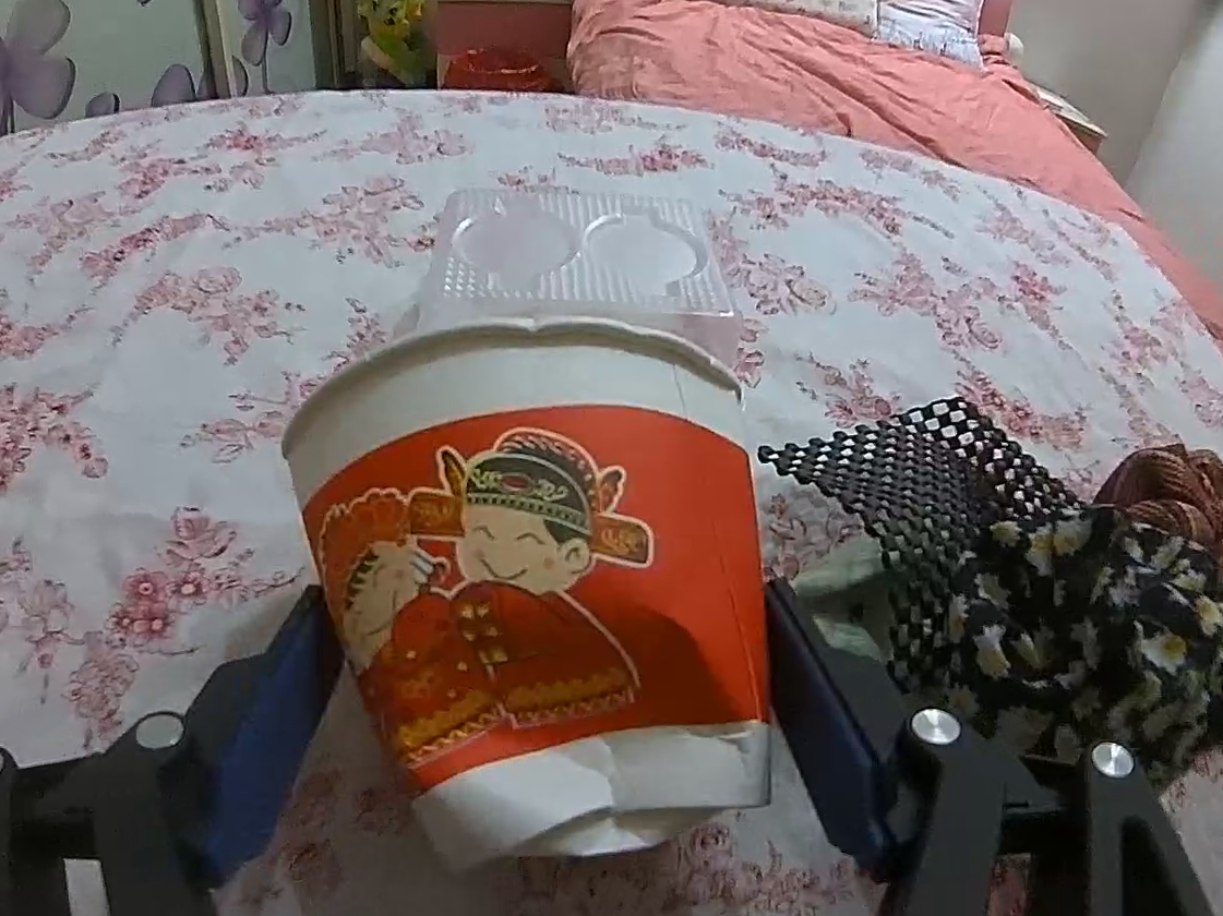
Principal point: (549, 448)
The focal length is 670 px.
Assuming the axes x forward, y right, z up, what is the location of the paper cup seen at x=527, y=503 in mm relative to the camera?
[93, -3, -10]
